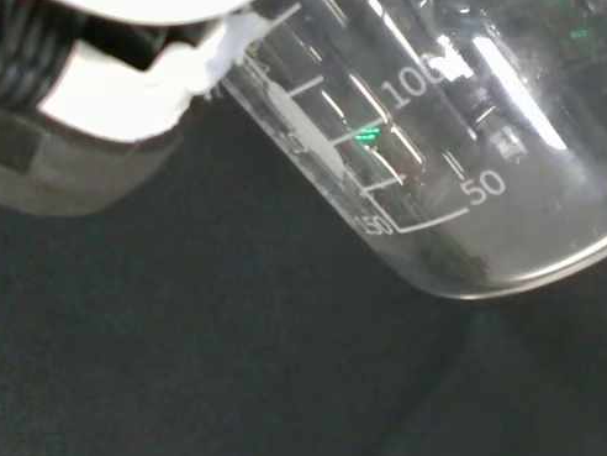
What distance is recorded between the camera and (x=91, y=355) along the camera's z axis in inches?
9.69

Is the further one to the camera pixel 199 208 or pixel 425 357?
pixel 425 357

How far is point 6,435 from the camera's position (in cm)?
23.3

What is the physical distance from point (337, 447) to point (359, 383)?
26mm

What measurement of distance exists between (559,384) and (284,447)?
0.473 ft

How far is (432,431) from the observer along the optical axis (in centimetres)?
31.8

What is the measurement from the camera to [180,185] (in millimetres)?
256

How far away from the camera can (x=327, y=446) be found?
0.292 metres

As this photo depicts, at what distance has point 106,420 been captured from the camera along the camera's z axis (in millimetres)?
249

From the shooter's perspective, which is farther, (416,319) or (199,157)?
(416,319)

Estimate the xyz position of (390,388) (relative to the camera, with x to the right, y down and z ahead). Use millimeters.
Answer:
(35, 65, 307)

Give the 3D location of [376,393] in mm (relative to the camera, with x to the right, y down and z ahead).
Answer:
(29, 66, 304)

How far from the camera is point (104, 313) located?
9.75 inches

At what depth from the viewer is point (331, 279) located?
29.0 cm

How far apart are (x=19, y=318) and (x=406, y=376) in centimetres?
15.4

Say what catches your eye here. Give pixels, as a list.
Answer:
- handheld beaker [487,104]
